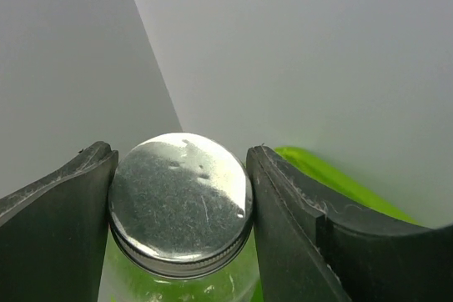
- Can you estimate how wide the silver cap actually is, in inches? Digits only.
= 1.8
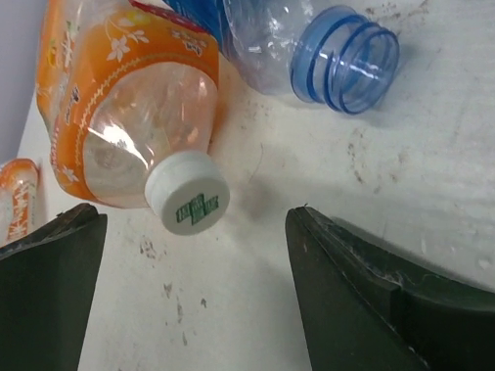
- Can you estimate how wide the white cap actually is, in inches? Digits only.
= 1.1
